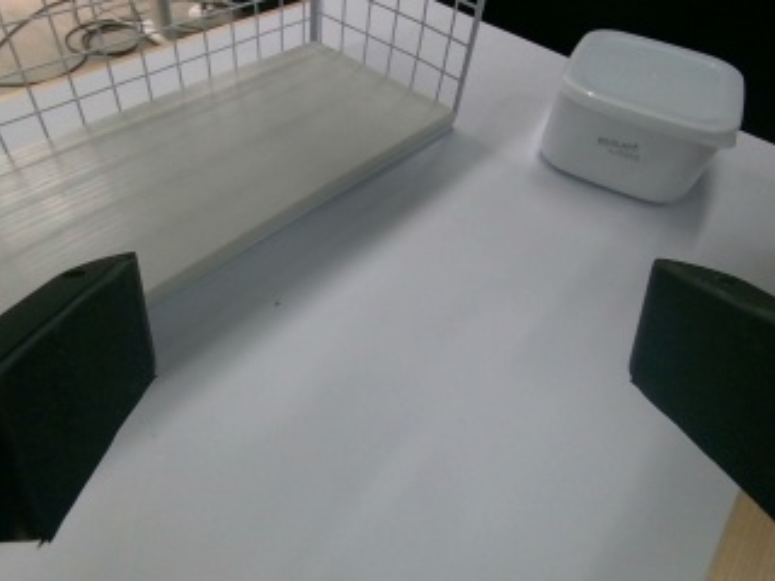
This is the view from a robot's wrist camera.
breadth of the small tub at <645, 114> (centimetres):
11.0
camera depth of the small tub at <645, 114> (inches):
12.8
